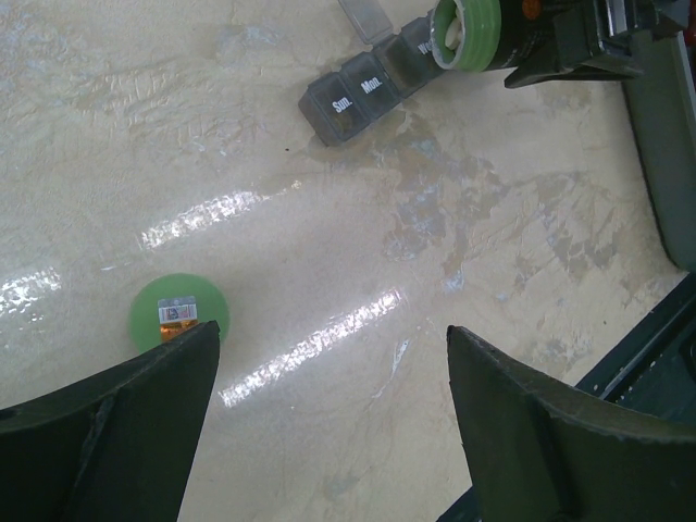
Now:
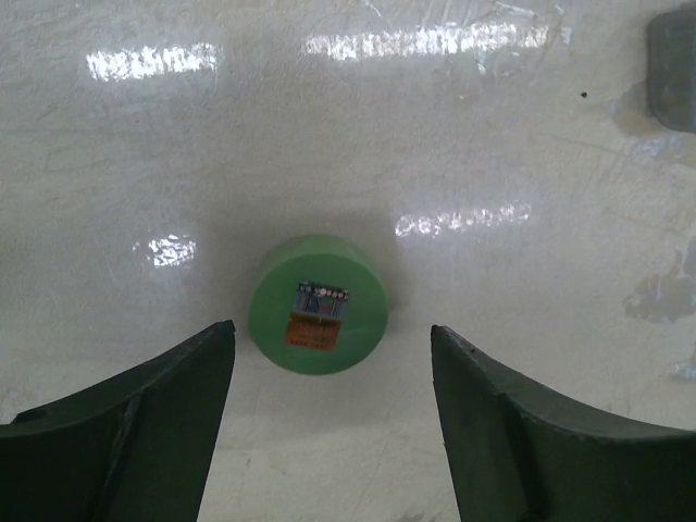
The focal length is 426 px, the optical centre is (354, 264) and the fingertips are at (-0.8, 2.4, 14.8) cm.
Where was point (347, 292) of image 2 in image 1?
[194, 297]
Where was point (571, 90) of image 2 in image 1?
[279, 149]
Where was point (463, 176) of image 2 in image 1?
[242, 213]
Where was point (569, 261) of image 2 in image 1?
[332, 240]
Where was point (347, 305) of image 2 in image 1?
[196, 305]
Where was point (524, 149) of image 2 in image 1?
[269, 186]
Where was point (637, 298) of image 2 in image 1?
[388, 249]
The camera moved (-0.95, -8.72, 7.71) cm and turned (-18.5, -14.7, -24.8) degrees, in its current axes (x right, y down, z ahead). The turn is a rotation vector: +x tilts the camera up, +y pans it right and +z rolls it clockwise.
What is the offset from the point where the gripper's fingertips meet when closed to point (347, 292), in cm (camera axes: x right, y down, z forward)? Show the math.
In image 1: (194, 297)
Lens distortion: small
Corrected for the turn = (194, 297) rotated by (18.5, 14.7, 24.8) degrees = (334, 116)
Disparity in y = 116 − 292 = -176 px
Pixels from centre = 116 − 264 = -148 px
Depth = (focal length × move down − pixels from centre × move ahead) ÷ disparity = (426 × (-8.72) − (-148) × 7.71) ÷ (-176) = (-3714.72 − (-1141.08)) ÷ (-176) = -2573.64 ÷ (-176) = 14.6 cm
Right of the camera = (x − centre x) × depth ÷ focal length = (347 − 354) × 14.6 ÷ 426 = -0.2 cm
Down from the camera = (y − centre y) × depth ÷ focal length = (292 − 264) × 14.6 ÷ 426 = 1.0 cm
Offset = (right, down, depth) − fingertips = (-0.2, 1.0, 14.6) − (-0.8, 2.4, 14.8) = (0.6, -1.4, -0.2) cm
Is that point where the fingertips would close? maybe
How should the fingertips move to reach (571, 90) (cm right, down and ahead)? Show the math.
In image 1: (279, 149)
Lens distortion: small
Corrected for the turn = (279, 149) rotated by (18.5, 14.7, 24.8) degrees = (481, -17)
Disparity in y = -17 − 90 = -107 px
Pixels from centre = -17 − 264 = -281 px
Depth = (focal length × move down − pixels from centre × move ahead) ÷ disparity = (426 × (-8.72) − (-281) × 7.71) ÷ (-107) = (-3714.72 − (-2166.51)) ÷ (-107) = -1548.21 ÷ (-107) = 14.5 cm
Right of the camera = (x − centre x) × depth ÷ focal length = (571 − 354) × 14.5 ÷ 426 = 7.4 cm
Down from the camera = (y − centre y) × depth ÷ focal length = (90 − 264) × 14.5 ÷ 426 = -5.9 cm
Offset = (right, down, depth) − fingertips = (7.4, -5.9, 14.5) − (-0.8, 2.4, 14.8) = (8.2, -8.3, -0.3) cm
Is that point where the fingertips would close? no
